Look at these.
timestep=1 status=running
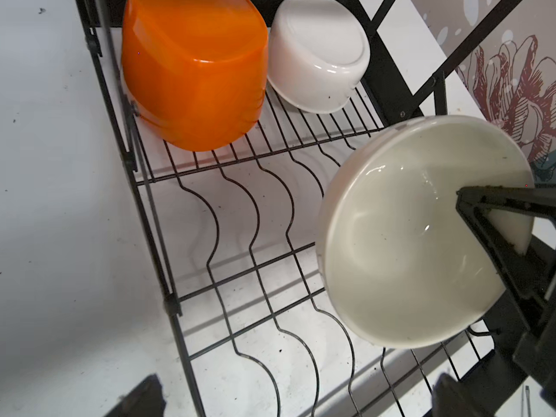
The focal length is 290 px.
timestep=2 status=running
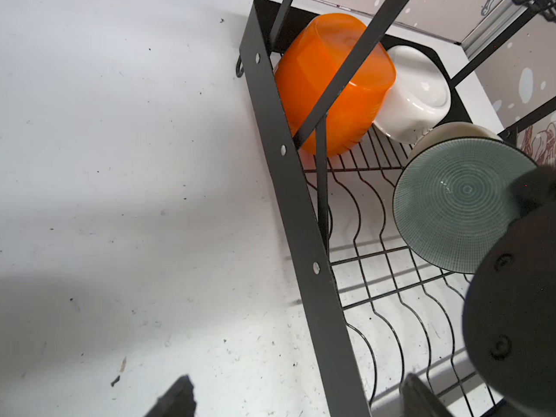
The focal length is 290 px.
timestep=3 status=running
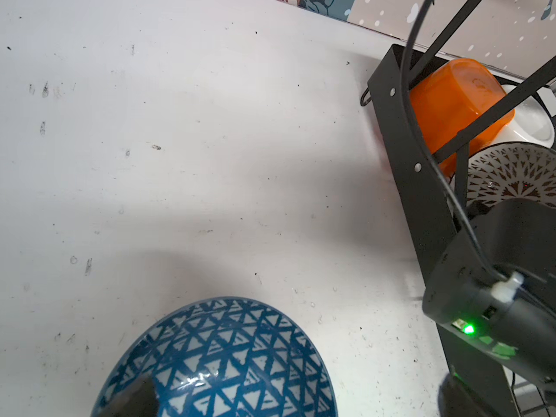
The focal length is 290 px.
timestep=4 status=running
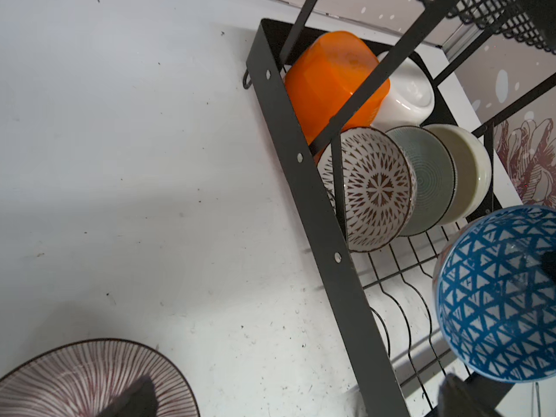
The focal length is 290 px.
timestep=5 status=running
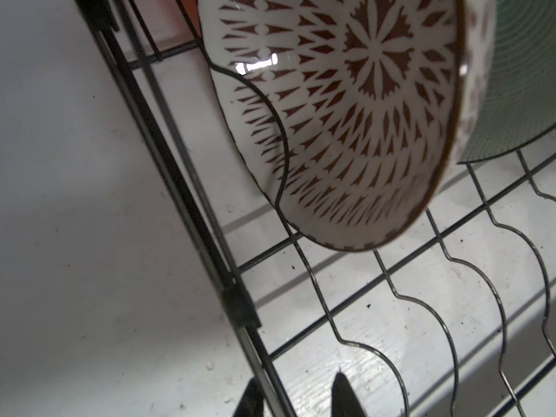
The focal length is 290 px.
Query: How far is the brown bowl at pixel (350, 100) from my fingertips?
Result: 0.105 m.
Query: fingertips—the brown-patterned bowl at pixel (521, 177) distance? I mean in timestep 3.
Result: 0.314 m.
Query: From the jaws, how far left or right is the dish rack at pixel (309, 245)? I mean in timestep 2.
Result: Right 0.013 m.
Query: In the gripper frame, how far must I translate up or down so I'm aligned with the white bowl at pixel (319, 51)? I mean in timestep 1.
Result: Up 0.096 m.
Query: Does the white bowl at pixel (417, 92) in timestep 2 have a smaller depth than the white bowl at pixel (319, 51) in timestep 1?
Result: No.
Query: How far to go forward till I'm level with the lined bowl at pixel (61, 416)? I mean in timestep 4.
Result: 0.055 m.
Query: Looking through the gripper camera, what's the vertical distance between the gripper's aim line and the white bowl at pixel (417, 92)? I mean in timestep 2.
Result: Up 0.059 m.
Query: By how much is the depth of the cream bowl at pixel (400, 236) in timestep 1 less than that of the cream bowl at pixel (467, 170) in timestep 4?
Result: 0.122 m.
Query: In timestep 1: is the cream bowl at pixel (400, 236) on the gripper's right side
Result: Yes.
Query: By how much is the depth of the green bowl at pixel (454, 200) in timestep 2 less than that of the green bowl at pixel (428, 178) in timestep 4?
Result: 0.051 m.
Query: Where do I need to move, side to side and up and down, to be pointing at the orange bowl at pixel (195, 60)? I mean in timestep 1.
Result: Left 0.062 m; up 0.089 m.
